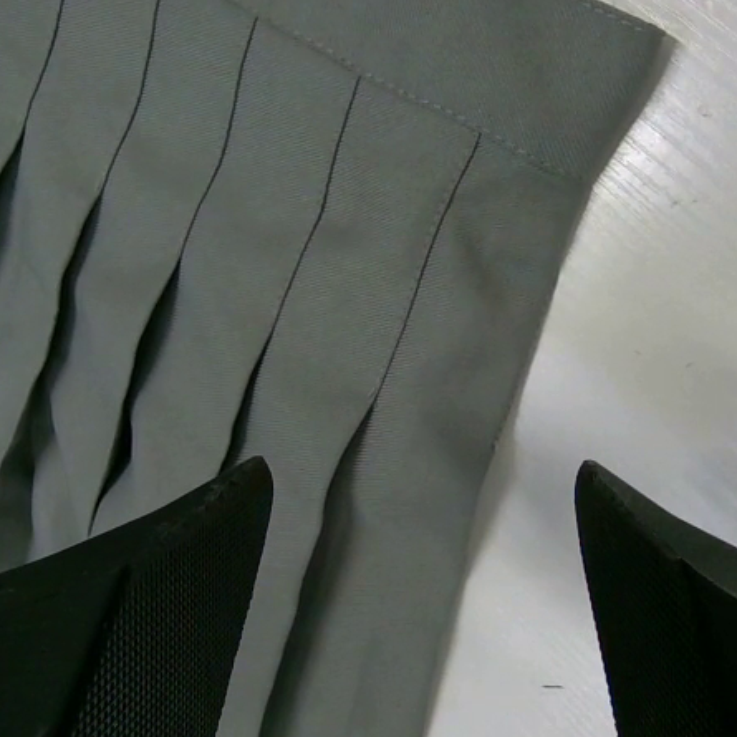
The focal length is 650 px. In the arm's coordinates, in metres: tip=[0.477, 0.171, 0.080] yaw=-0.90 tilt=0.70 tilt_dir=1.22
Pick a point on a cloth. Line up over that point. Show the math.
Cloth: at (217, 232)
Where the gripper would land: (507, 401)
Error right in the picture ≈ -0.105 m
Error up in the picture ≈ 0.049 m
Picture right, in the arm's axes = (cos(yaw), sin(yaw)) = (cos(-0.90), sin(-0.90)) = (0.622, -0.783)
Picture up, in the arm's axes = (-sin(yaw), cos(yaw)) = (0.783, 0.622)
Move = error right × picture right + error up × picture up = -0.105 × (0.622, -0.783) + 0.049 × (0.783, 0.622) = (-0.027, 0.113) m
Target = tip + move = (0.477, 0.171) + (-0.027, 0.113) = (0.450, 0.284) m
Length of the move = √((-0.027)² + 0.113²) = 0.116 m
Lined up already (within 0.02 m)? 0.116 ≥ 0.02, so no
